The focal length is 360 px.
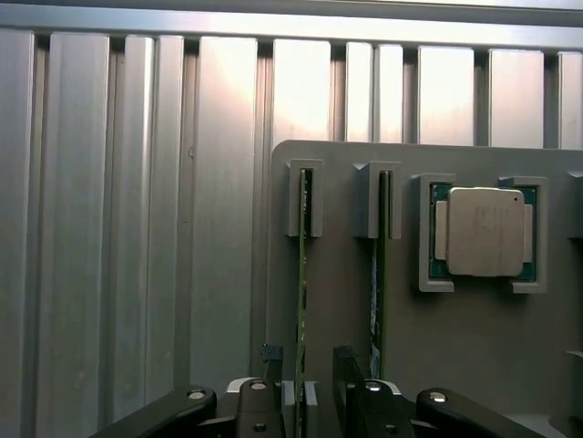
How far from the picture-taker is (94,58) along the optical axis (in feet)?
0.62

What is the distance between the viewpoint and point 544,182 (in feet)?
0.58

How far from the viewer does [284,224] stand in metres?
0.19

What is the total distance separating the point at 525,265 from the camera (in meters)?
0.18

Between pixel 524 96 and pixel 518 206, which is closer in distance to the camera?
pixel 518 206

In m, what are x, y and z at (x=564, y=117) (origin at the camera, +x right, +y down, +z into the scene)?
(0.153, -0.059, 0.198)

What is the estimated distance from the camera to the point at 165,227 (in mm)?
189

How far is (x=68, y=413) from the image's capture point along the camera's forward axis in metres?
0.18

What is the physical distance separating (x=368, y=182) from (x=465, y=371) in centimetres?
11.3

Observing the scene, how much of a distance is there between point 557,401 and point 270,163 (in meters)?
0.20

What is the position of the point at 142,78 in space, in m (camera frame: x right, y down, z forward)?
(-0.080, -0.077, 0.191)

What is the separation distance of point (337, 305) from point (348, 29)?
5.86 inches

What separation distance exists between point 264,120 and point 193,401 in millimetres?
145

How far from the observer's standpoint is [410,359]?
18.4 centimetres

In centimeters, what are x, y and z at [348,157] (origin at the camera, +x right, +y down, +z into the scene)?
(3.0, -3.4, 18.7)

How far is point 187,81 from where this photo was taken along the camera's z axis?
0.20 m

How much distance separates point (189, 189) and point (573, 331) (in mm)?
217

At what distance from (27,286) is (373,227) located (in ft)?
0.59

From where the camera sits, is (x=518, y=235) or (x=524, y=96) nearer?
(x=518, y=235)

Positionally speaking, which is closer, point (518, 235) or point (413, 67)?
point (518, 235)

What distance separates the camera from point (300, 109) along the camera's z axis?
0.19 m
